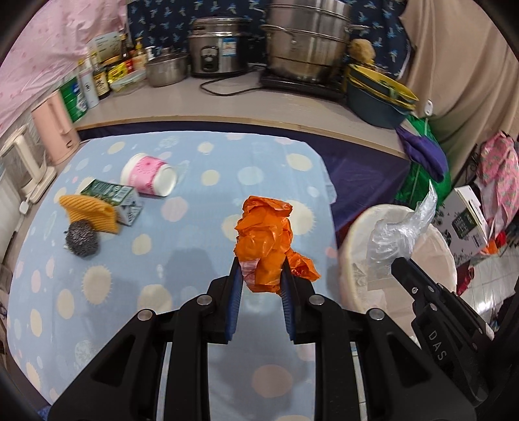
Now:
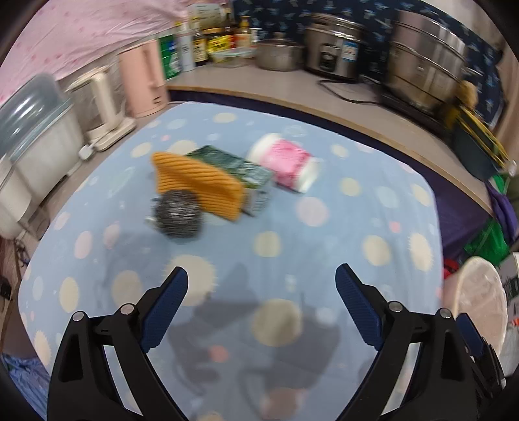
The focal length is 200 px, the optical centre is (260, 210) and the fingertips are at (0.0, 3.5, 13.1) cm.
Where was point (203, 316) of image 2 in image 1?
[108, 308]
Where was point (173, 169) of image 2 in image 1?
[71, 206]
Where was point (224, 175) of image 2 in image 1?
[98, 201]
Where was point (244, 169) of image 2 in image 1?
[112, 192]
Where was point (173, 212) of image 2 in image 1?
[74, 237]
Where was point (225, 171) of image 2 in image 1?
[100, 198]
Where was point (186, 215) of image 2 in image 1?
[82, 237]
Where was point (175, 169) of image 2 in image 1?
[73, 206]
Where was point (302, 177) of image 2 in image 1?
[157, 184]
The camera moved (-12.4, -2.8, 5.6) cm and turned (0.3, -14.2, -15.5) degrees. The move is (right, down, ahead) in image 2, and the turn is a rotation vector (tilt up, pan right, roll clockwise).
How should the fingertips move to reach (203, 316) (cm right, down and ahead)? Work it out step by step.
Same point in image 1: (108, 308)
Lens distortion: too large to triangulate
Estimated depth: about 18.0 cm
Right of the camera: about -5.8 cm
Down from the camera: about 11.0 cm
From the fingertips = (right, down, depth) - fingertips = (-5.8, 11.0, 18.0) - (0.0, 3.5, 13.1) = (-5.8, 7.5, 4.9) cm
Between the fingers? no
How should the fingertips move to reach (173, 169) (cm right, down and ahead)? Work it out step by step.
Same point in image 1: (71, 206)
Lens distortion: too large to triangulate
Estimated depth: about 22.5 cm
Right of the camera: about -10.7 cm
Down from the camera: about -5.0 cm
From the fingertips = (right, down, depth) - fingertips = (-10.7, -5.0, 22.5) - (0.0, 3.5, 13.1) = (-10.7, -8.5, 9.4) cm
Between the fingers? no
